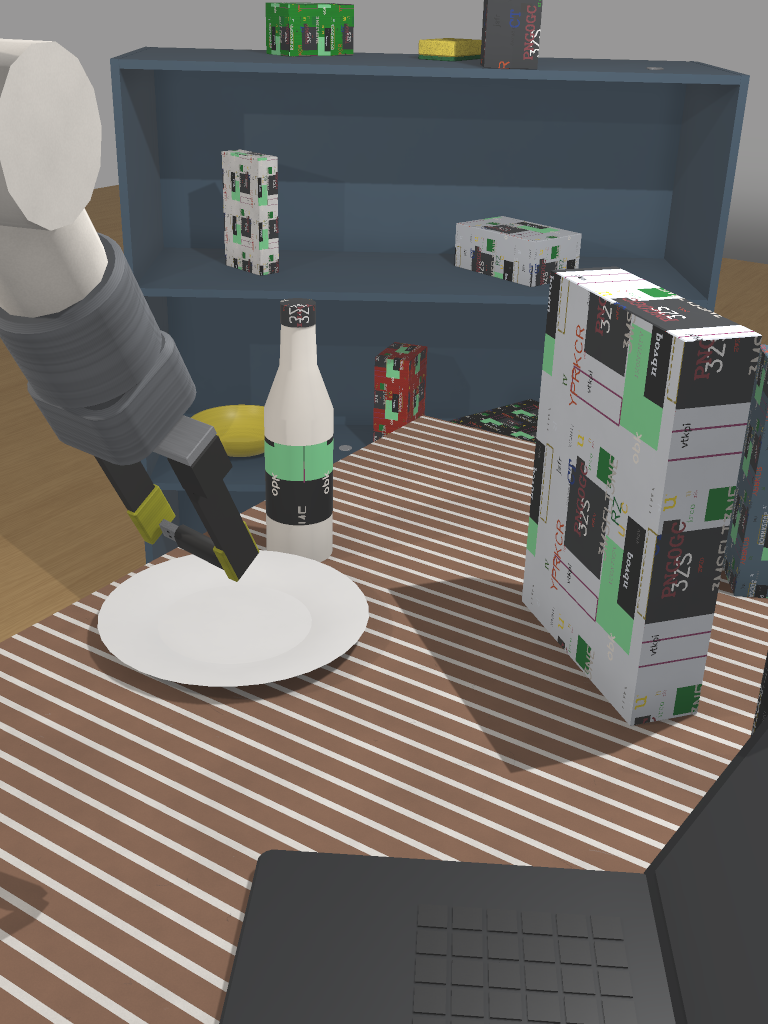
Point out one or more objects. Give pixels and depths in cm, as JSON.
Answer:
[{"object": "bottle", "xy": [299, 442], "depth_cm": 96.7}, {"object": "plug", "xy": [191, 541], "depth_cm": 62.2}]

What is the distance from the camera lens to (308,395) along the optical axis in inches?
37.74

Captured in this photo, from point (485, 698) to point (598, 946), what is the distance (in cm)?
25.1

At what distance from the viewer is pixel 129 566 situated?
228.5cm

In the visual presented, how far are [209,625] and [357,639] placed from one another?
124 millimetres

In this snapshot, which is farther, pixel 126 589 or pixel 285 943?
pixel 126 589

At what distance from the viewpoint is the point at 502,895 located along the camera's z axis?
2.107 ft

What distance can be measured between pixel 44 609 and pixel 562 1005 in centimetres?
171.2

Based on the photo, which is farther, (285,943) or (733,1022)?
(285,943)

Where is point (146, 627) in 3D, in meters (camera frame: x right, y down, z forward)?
(-0.188, 0.091, 0.902)

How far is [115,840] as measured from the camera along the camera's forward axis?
69.2 cm

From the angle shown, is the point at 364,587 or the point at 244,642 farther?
the point at 364,587

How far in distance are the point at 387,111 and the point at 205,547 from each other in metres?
1.429

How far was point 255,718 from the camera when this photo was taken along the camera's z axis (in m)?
0.808

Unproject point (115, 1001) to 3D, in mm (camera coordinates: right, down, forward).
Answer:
(-138, 251, 584)

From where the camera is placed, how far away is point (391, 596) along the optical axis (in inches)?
38.25

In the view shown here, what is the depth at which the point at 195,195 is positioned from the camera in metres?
1.926

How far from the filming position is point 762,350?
0.941m
